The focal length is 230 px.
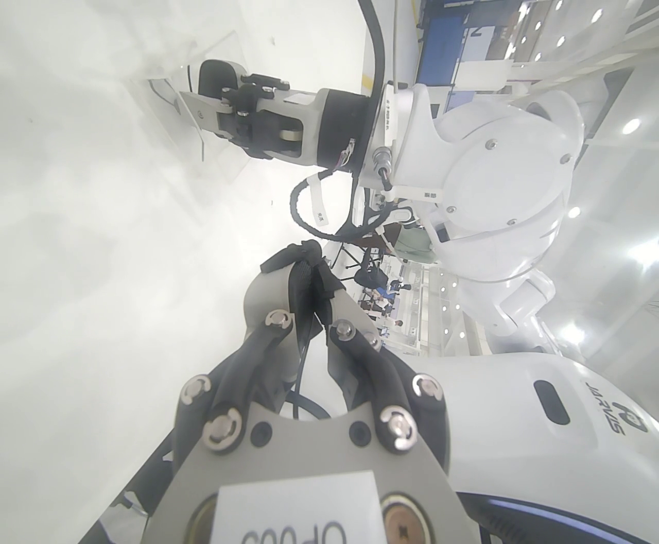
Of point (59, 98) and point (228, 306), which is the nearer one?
point (59, 98)

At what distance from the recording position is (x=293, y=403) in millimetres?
438

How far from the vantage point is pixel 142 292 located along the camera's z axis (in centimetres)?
22.7

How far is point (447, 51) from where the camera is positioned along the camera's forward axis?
4.230 metres

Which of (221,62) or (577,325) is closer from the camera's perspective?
(221,62)

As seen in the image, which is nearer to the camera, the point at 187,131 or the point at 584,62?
the point at 187,131

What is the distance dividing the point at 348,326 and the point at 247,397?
4.2cm

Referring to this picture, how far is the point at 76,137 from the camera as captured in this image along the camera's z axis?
0.526 feet

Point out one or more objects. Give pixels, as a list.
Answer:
- zip tie (304, 351)

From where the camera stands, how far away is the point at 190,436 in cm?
6.3

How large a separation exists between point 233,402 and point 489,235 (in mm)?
244

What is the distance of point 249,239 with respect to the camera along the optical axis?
1.172ft

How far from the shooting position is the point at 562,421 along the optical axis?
1.041 feet

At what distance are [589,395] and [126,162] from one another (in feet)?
2.069

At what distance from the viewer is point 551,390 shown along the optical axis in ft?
1.164

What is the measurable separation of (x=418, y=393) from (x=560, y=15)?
706.3 cm

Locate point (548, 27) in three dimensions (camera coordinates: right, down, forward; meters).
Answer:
(4.038, -4.238, 3.998)

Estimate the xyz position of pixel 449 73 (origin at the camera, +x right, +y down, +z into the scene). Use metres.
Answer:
(2.567, -3.795, 4.439)
